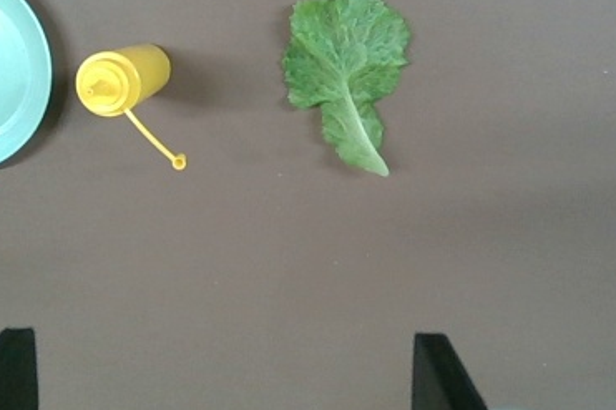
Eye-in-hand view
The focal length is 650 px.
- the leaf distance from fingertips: 44 centimeters
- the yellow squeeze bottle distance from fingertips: 32 centimeters
